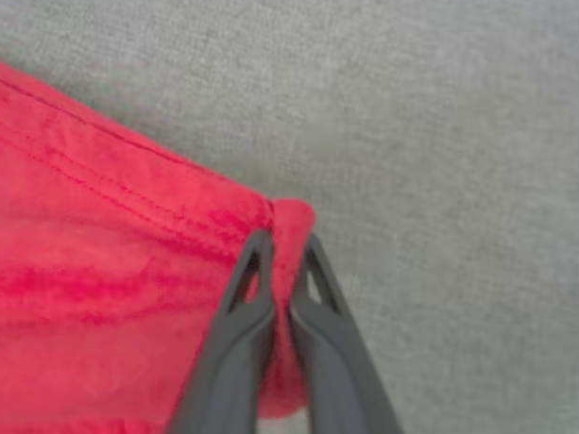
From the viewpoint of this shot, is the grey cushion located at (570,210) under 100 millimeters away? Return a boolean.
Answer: False
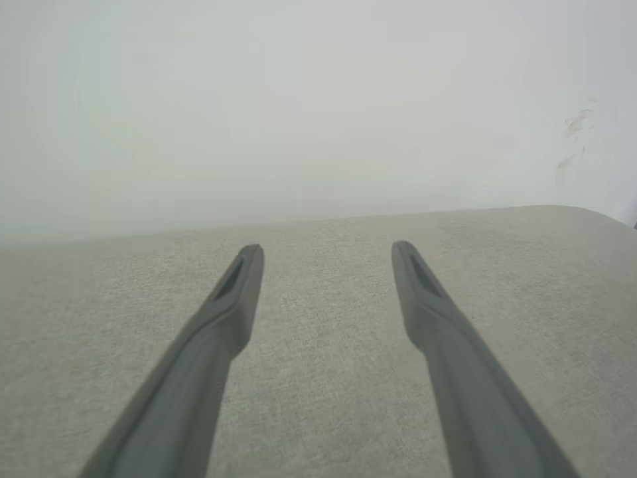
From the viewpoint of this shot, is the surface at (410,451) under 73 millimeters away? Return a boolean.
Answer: False
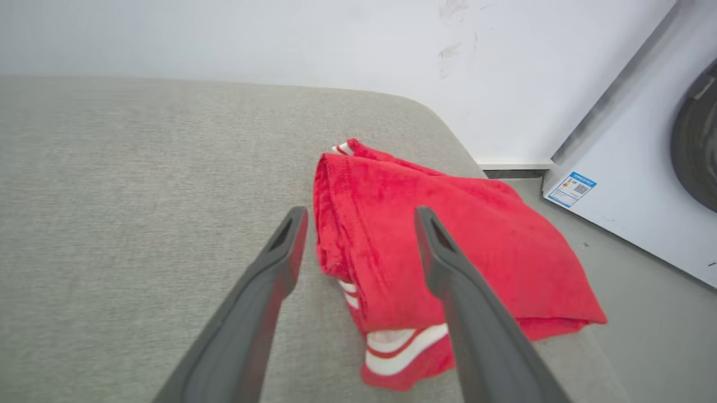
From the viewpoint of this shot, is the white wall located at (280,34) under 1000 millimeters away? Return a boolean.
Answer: True
